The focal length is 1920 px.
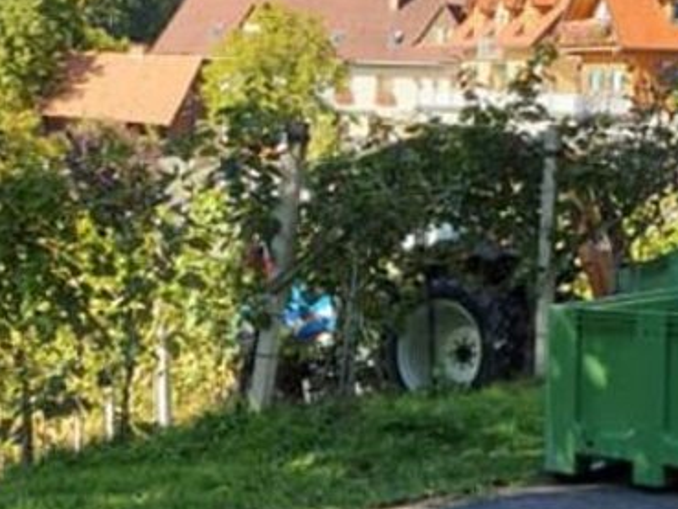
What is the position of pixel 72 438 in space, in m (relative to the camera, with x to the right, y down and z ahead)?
(-1.60, 1.10, 11.47)

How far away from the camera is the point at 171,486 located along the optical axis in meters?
8.75

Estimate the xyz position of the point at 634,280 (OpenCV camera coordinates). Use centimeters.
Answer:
(187, 17, 1234)

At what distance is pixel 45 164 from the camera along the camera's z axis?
9.51 m

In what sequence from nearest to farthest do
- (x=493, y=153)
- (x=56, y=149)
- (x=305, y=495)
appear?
(x=305, y=495) < (x=56, y=149) < (x=493, y=153)

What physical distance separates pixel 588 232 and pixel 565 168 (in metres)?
0.52

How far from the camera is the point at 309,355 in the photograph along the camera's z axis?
1181 cm

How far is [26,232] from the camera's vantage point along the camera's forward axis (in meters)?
9.20

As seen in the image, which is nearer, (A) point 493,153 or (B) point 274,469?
(B) point 274,469

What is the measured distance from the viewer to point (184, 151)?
10853mm

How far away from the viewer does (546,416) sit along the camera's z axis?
9.07 m

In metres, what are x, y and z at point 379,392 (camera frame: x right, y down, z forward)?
(0.25, 0.86, 12.02)

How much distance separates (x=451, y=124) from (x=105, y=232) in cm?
324

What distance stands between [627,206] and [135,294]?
3936 millimetres

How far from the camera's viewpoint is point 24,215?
30.0 feet

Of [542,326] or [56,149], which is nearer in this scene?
[56,149]

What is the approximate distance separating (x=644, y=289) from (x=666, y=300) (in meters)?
2.88

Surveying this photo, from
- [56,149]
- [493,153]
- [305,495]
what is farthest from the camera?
[493,153]

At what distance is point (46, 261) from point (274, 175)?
1964 millimetres

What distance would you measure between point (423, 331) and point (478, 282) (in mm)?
486

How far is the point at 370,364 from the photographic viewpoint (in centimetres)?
1219

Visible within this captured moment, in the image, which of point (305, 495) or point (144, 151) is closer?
point (305, 495)

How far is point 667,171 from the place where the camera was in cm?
1268
